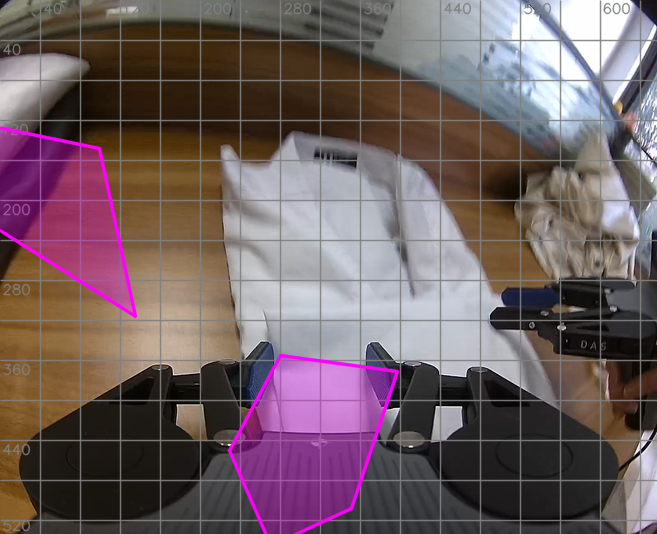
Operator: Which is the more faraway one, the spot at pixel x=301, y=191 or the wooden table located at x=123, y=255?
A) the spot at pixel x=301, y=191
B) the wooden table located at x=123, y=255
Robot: A
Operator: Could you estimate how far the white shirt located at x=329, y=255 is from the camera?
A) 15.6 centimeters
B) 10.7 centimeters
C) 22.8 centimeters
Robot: C
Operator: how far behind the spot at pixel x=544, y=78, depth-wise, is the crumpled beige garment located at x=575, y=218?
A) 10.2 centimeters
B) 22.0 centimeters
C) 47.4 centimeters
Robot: A
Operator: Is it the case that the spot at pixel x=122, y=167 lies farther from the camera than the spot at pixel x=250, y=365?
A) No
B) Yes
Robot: B
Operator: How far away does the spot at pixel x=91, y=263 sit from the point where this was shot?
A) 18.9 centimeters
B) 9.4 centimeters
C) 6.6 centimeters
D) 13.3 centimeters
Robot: A
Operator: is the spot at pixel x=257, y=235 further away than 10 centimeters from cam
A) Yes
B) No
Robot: A
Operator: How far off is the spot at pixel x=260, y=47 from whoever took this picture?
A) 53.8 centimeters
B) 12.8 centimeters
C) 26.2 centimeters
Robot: C
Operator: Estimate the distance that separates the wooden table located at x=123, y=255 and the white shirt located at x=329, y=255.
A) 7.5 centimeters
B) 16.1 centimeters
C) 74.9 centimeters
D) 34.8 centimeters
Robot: B
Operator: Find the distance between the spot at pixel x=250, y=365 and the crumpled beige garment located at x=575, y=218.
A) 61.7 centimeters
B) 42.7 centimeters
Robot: A
